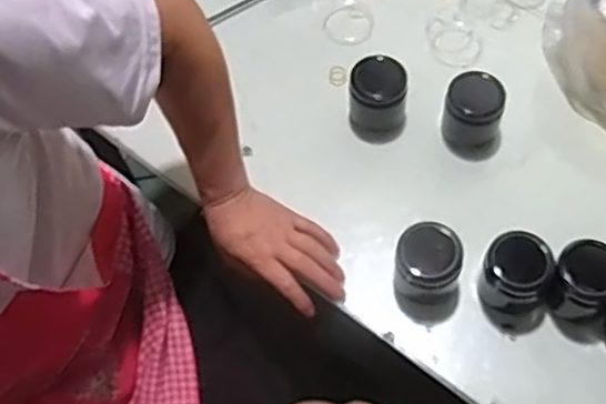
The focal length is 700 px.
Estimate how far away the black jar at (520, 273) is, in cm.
70.6
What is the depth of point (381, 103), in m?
0.787
